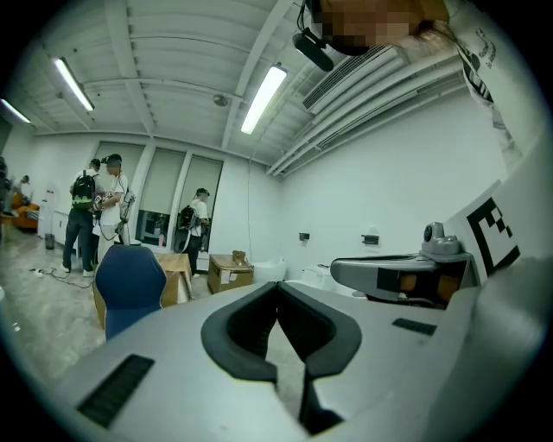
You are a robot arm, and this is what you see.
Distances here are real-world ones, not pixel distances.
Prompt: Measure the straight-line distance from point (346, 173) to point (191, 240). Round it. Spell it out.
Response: two hundred eighty-nine centimetres

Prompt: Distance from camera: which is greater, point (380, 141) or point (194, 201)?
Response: point (194, 201)

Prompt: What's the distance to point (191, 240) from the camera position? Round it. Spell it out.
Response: two hundred thirteen centimetres

